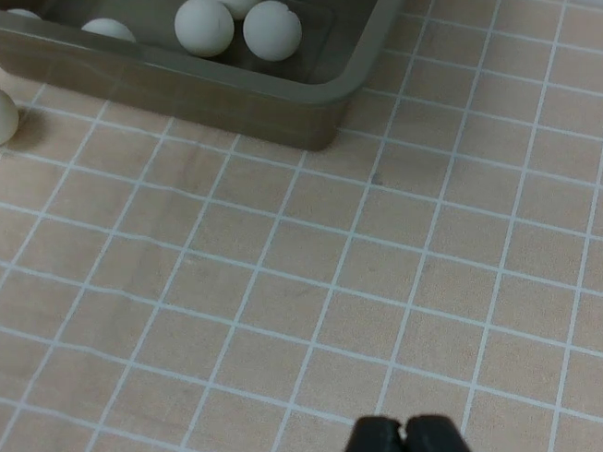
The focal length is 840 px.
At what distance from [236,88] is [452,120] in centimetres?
16.6

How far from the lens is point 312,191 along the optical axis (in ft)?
1.778

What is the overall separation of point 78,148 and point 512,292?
299 mm

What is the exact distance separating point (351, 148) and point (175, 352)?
0.586ft

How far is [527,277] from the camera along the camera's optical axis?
19.54 inches

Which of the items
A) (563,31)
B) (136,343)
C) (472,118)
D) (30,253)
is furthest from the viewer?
(563,31)

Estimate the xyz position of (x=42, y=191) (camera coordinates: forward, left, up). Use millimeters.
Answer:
(556, 165, 22)

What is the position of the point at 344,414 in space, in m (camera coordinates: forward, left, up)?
(0.458, -0.024, -0.104)

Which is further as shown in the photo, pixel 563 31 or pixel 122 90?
pixel 563 31

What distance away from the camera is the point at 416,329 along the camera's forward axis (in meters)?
0.483

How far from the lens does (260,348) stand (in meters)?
0.484

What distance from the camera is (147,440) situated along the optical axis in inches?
18.10

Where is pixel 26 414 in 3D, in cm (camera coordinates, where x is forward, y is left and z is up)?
(47.3, 15.0, -10.4)

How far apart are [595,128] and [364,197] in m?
0.166

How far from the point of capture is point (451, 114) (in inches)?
22.39

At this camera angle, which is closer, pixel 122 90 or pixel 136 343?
pixel 136 343

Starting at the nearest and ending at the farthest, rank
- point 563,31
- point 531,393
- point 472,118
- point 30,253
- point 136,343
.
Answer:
point 531,393 → point 136,343 → point 30,253 → point 472,118 → point 563,31

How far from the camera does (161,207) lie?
1.781ft

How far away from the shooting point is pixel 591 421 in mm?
445

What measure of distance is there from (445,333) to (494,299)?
0.038 meters

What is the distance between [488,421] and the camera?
0.450 m

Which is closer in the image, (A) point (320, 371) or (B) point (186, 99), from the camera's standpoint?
(A) point (320, 371)

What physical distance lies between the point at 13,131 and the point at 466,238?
30.2 centimetres
